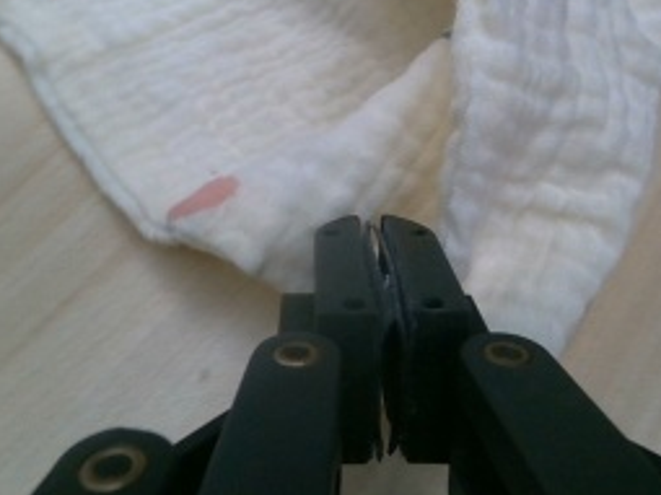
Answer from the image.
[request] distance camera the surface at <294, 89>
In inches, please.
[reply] 5.2 inches.
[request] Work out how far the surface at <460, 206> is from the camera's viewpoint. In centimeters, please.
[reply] 10.8 centimeters.
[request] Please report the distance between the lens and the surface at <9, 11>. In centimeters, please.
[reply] 14.1 centimeters.
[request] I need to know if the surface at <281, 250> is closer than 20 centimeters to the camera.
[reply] Yes.
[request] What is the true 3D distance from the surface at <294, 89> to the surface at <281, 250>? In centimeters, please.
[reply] 4.9 centimeters.
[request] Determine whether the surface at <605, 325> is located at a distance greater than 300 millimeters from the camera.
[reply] No.
